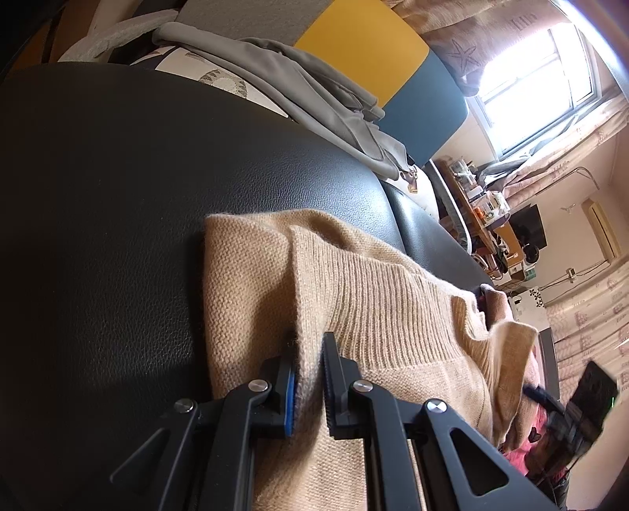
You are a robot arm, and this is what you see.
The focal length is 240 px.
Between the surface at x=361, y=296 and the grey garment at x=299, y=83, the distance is 57 cm.
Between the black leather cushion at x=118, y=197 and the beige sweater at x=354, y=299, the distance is 16 cm.
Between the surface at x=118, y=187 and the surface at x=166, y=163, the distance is 4 cm.
